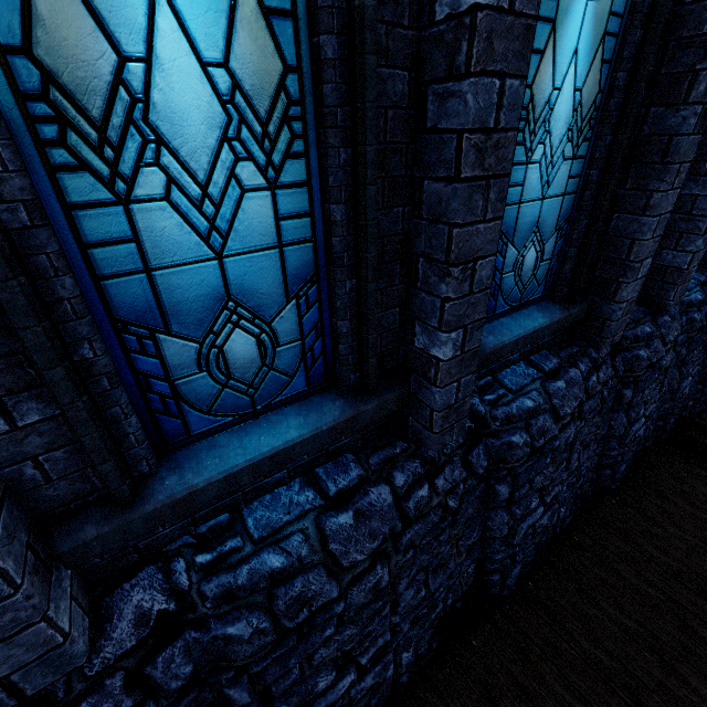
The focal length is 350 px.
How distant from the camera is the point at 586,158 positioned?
136 inches

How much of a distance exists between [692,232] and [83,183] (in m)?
6.90

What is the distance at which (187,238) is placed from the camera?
1.79m

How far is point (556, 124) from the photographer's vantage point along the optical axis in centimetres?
300

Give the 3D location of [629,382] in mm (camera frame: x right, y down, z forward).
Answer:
(4130, 439, 5297)

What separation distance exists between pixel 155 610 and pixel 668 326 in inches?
286

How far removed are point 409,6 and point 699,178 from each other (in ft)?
17.1

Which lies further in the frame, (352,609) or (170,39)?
(352,609)

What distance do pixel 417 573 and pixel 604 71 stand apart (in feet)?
16.0

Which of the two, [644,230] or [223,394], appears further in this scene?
[644,230]

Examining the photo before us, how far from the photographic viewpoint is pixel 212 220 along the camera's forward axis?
183 centimetres

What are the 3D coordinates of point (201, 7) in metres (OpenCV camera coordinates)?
(-0.63, -1.44, 1.47)

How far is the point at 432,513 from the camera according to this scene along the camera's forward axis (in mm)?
3301

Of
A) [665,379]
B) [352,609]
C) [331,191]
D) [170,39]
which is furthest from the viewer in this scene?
[665,379]

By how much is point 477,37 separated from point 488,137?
0.45m

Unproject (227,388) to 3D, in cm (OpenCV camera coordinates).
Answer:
(-81, 22, 228)

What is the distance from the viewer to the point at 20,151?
1355 millimetres

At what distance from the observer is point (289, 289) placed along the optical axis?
224 centimetres

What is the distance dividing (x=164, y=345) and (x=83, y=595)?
1.62 m

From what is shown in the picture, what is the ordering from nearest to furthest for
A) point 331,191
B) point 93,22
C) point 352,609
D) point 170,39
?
point 93,22 < point 170,39 < point 331,191 < point 352,609

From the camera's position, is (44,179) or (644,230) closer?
(44,179)

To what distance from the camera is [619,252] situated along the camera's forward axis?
4.04 m

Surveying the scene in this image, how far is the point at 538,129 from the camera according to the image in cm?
291
